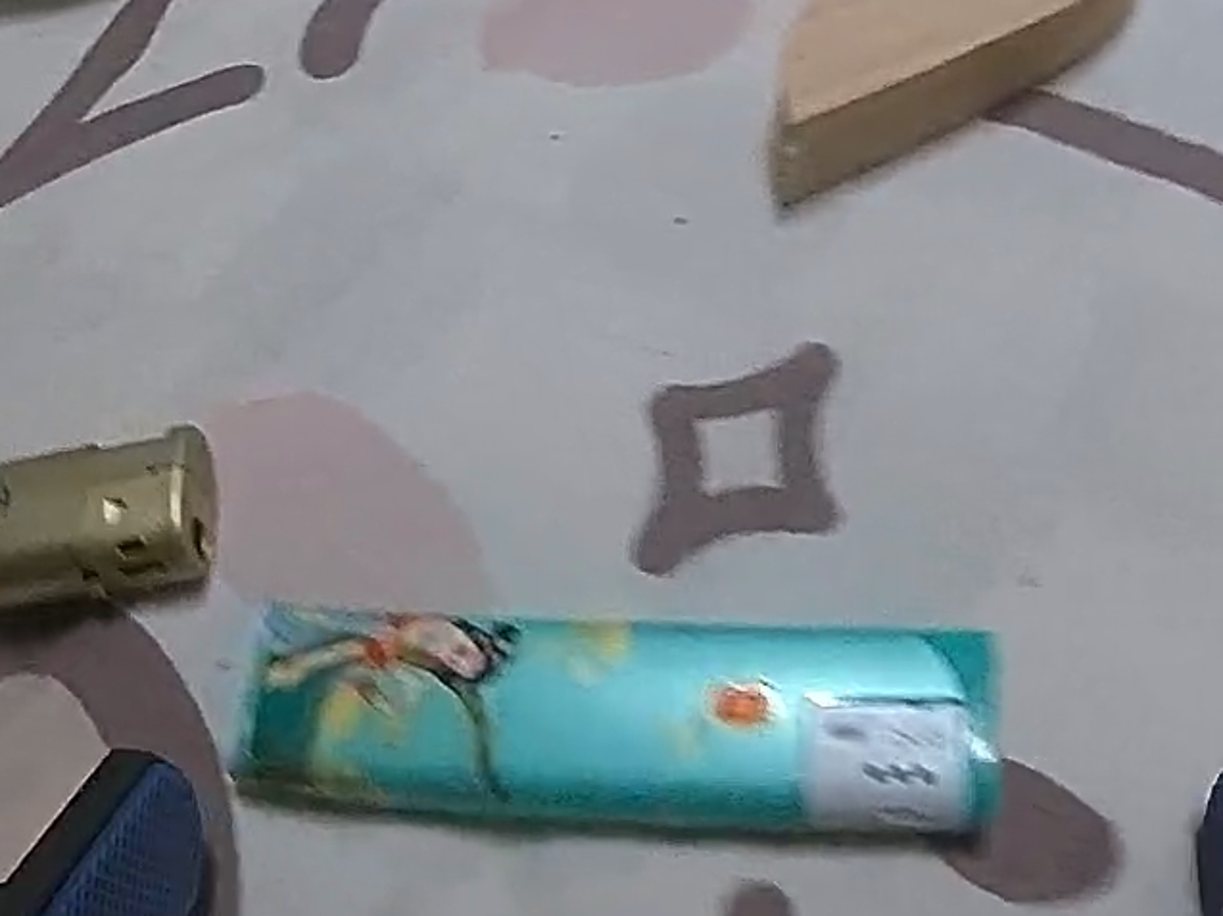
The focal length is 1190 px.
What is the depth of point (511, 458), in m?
0.142
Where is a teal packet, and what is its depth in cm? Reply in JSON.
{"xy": [613, 724], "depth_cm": 11.4}
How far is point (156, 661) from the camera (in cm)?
12.5
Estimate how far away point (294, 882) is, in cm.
11.1
